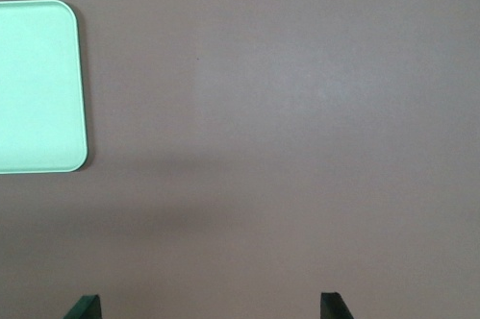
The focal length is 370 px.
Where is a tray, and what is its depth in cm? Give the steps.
Pixel: (6, 107)
Edge pixels: (1, 2), (7, 173)
Size in pixels = √((7 − 1)² + (173 − 2)²) = 171 px
Physical size ≈ 26.8 cm
Depth = focal length × physical size / size in pixels = 370 × 26.8 / 171 = 58.0 cm
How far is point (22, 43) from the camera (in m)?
0.577
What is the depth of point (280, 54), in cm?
57.3
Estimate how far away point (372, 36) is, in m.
0.566
